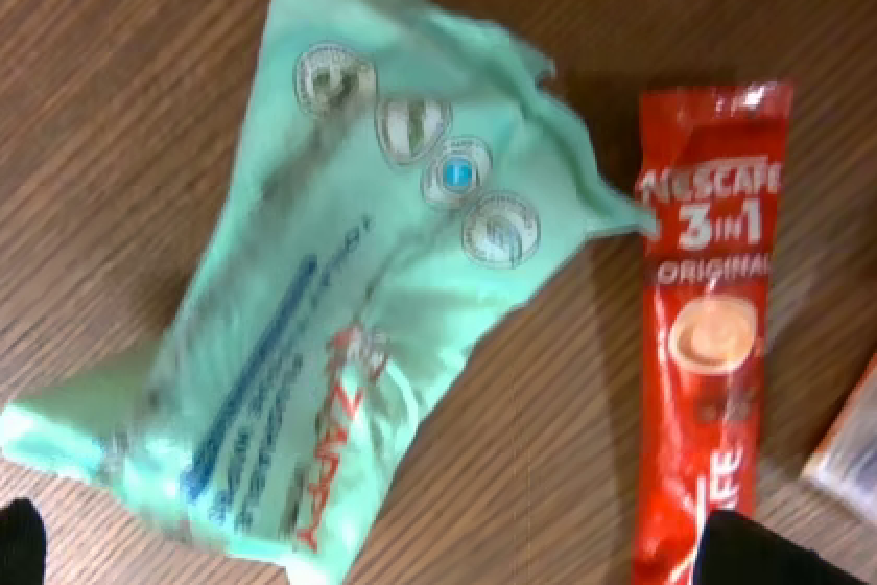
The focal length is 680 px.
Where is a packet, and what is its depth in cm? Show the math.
Pixel: (420, 197)
Opposite edges: (194, 541), (499, 28)
Apparent span = sqrt((499 - 194)^2 + (541 - 28)^2) = 597 px
Physical span ≈ 11.0 cm
Depth = focal length * physical span / apparent span = 680 * 11.0 / 597 = 12.5 cm
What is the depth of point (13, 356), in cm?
15.6
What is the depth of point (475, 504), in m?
0.163
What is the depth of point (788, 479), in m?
0.161
